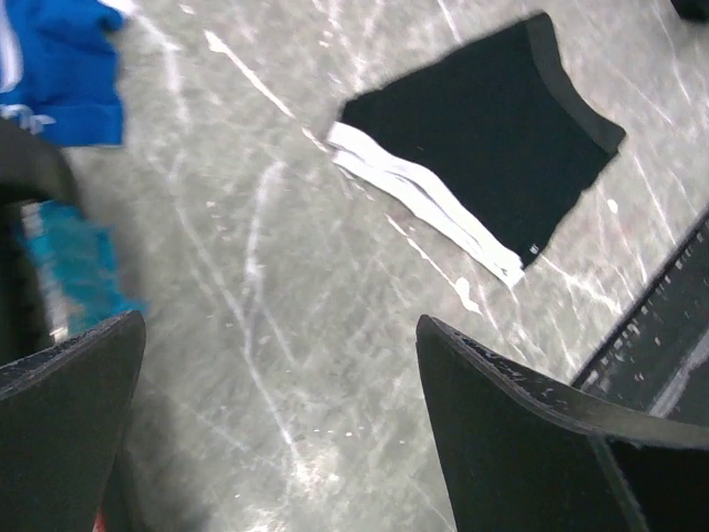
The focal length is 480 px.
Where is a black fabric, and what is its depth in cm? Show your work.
Pixel: (483, 116)
Endpoints: (437, 63), (592, 183)
Span in the image = √((592 − 437)² + (183 − 63)²) = 196 px
Real span ≈ 18.0 cm
Distance = focal length × real span / span in the image = 480 × 18.0 / 196 = 44.1 cm
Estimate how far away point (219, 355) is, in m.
0.36
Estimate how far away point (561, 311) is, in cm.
42.0
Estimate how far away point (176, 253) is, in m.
0.37
